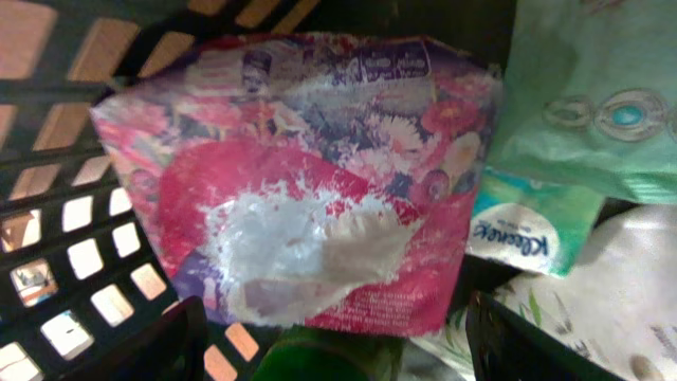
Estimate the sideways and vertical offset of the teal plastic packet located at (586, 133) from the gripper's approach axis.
Go 10.7 centimeters to the right and 3.0 centimeters up.

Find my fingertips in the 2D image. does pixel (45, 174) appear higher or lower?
In the 2D image, pixel (45, 174) appears higher than the fingertips.

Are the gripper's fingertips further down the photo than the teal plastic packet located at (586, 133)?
Yes.

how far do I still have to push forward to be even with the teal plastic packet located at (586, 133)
Approx. 7.2 centimeters.

